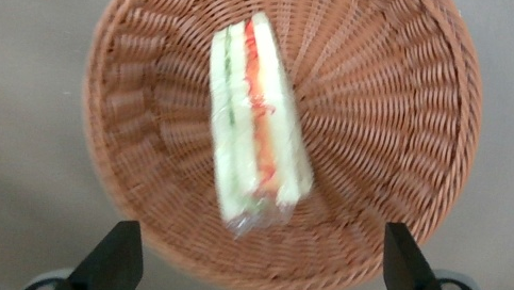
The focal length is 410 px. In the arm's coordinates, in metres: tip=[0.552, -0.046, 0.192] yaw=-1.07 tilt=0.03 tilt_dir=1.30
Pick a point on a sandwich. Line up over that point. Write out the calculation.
Sandwich: at (257, 123)
Going straight down, the gripper lands at: (278, 165)
Gap right in the image: about -0.014 m
Gap up in the image: about 0.022 m
Image right, in the arm's axes = (cos(yaw), sin(yaw)) = (cos(-1.07), sin(-1.07)) = (0.480, -0.877)
Image up, in the arm's axes = (-sin(yaw), cos(yaw)) = (0.877, 0.480)
Move = gap right * image right + gap up * image up = -0.014 * (0.480, -0.877) + 0.022 * (0.877, 0.480) = (0.013, 0.023) m
New position = tip + move = (0.552, -0.046) + (0.013, 0.023) = (0.565, -0.023) m
Length of the move = sqrt(0.013^2 + 0.023^2) = 0.026 m
Lined up before the move (within 0.02 m)? 0.026 >= 0.02, so no
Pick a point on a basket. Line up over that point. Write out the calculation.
Basket: at (400, 80)
Going straight down, the gripper lands at: (278, 165)
Gap right in the image: about 0.094 m
Gap up in the image: about 0.039 m
Image right, in the arm's axes = (cos(yaw), sin(yaw)) = (cos(-1.07), sin(-1.07)) = (0.480, -0.877)
Image up, in the arm's axes = (-sin(yaw), cos(yaw)) = (0.877, 0.480)
Move = gap right * image right + gap up * image up = 0.094 * (0.480, -0.877) + 0.039 * (0.877, 0.480) = (0.079, -0.064) m
New position = tip + move = (0.552, -0.046) + (0.079, -0.064) = (0.631, -0.110) m
Length of the move = sqrt(0.079^2 + (-0.064)^2) = 0.102 m
Lined up before the move (within 0.02 m)? 0.102 >= 0.02, so no
